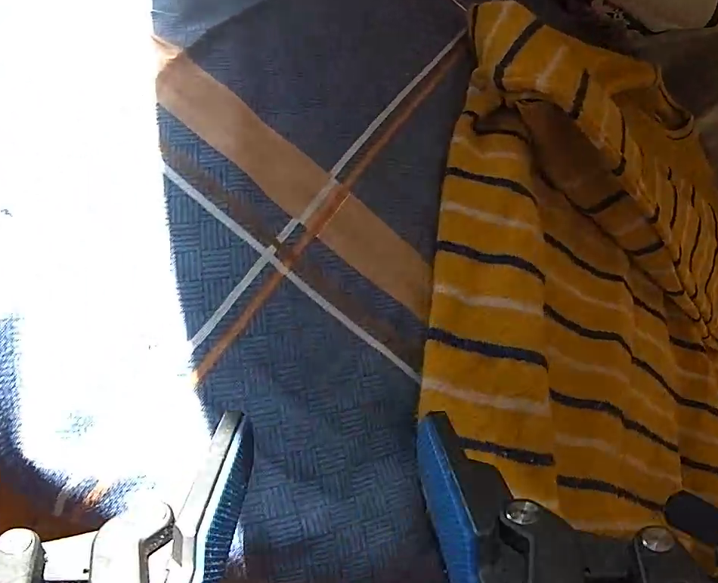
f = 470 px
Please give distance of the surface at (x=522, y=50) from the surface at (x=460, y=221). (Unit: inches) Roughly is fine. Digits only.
4
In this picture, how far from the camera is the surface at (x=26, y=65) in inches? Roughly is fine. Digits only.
5
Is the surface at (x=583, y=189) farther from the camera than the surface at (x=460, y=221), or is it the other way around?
surface at (x=583, y=189)
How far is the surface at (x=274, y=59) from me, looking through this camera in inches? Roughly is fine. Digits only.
7
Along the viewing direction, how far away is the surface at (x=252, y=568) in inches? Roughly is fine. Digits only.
5
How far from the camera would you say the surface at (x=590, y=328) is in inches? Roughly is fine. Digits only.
8
